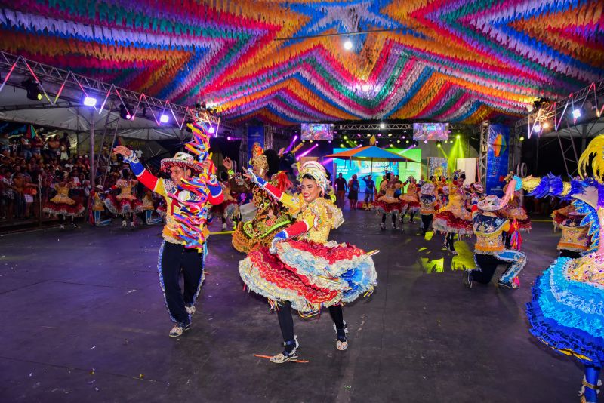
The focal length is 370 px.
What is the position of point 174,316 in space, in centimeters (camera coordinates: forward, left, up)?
(383, 132, -119)

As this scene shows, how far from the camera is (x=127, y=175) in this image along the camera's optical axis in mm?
15180

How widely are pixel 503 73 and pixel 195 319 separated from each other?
11.1 m

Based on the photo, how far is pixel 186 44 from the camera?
8727 millimetres

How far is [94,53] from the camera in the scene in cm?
850

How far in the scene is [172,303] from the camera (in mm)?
3781

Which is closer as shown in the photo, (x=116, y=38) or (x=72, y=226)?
(x=116, y=38)

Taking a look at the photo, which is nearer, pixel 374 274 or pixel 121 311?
pixel 374 274

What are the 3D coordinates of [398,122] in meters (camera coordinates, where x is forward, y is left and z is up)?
(21.95, -5.68, 4.66)

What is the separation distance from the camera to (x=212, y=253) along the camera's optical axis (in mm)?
7832

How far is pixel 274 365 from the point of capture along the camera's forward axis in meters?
3.28

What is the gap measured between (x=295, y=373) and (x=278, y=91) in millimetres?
13262

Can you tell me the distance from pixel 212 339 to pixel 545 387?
2956 millimetres

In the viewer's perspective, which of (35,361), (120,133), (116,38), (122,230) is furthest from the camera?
(120,133)

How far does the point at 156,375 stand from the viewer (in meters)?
3.09

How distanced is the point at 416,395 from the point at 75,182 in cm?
1365

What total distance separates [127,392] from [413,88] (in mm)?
14099

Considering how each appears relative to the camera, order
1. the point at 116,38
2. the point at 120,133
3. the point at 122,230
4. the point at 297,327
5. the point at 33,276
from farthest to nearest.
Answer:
the point at 120,133, the point at 122,230, the point at 116,38, the point at 33,276, the point at 297,327

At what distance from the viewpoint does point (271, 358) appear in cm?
333

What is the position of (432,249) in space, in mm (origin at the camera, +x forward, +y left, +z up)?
(8617, -3035, -1111)

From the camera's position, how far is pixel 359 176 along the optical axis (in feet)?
75.2

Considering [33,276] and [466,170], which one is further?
[466,170]

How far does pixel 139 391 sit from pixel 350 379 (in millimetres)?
1664
